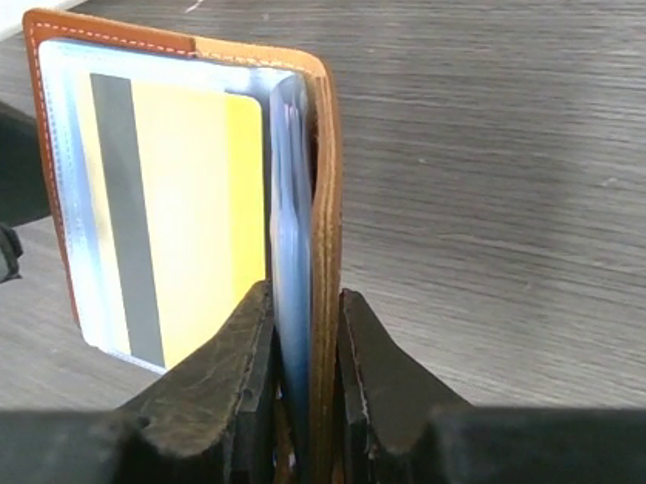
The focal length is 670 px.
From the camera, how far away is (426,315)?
27.4cm

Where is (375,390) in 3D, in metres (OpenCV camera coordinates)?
(0.007, 0.019, 0.087)

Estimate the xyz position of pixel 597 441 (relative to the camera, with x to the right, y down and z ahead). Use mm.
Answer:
(14, 10, 34)

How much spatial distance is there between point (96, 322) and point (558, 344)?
0.164 metres

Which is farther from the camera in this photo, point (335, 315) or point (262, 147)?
point (262, 147)

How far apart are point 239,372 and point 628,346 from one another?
0.613ft

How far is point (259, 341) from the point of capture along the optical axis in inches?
4.25

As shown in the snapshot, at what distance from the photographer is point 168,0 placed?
34.7 centimetres

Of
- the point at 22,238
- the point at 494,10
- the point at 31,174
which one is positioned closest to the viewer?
the point at 31,174

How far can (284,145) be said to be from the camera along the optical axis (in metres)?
0.127

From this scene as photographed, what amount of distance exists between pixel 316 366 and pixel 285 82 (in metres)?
0.058

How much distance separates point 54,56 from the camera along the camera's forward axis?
158mm

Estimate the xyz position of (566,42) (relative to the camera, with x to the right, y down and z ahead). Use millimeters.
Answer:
(92, -75, 249)

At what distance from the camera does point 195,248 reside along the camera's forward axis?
0.553 feet

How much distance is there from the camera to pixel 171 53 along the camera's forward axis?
0.479 feet

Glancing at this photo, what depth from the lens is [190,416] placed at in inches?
3.07

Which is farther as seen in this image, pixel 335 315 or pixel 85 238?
pixel 85 238

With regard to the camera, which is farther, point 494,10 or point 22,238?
point 22,238

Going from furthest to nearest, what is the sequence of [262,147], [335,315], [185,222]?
[185,222] → [262,147] → [335,315]

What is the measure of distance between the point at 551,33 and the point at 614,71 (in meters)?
0.028

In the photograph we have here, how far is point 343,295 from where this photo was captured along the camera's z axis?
0.451 feet

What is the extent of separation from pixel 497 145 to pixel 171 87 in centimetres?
15.2

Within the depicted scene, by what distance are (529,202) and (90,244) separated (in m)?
0.161
